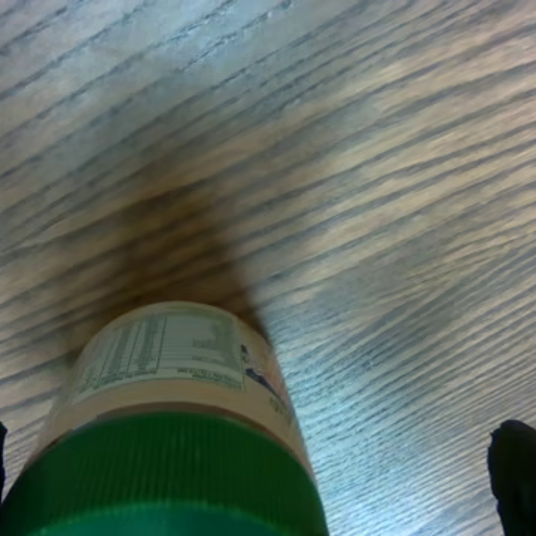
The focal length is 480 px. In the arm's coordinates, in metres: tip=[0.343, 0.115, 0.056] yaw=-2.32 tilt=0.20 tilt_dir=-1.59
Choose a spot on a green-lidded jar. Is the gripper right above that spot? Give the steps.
Green-lidded jar: at (168, 456)
Where the gripper would land: (258, 442)
Offset right in the image ≈ -0.016 m
Offset up in the image ≈ 0.008 m (as if seen from straight overhead; perspective puts the point's pixel below the landing spot)
Image right, in the arm's axes = (cos(yaw), sin(yaw)) = (cos(-2.32), sin(-2.32)) = (-0.681, -0.732)
Image up, in the arm's axes = (-sin(yaw), cos(yaw)) = (0.732, -0.681)
Move = offset right × image right + offset up × image up = -0.016 × (-0.681, -0.732) + 0.008 × (0.732, -0.681) = (0.017, 0.006) m
Goal = tip + move = (0.343, 0.115) + (0.017, 0.006) = (0.360, 0.121) m
Length of the move = √(0.017² + 0.006²) = 0.018 m
Lined up (within 0.02 m)? 0.018 < 0.02, so yes
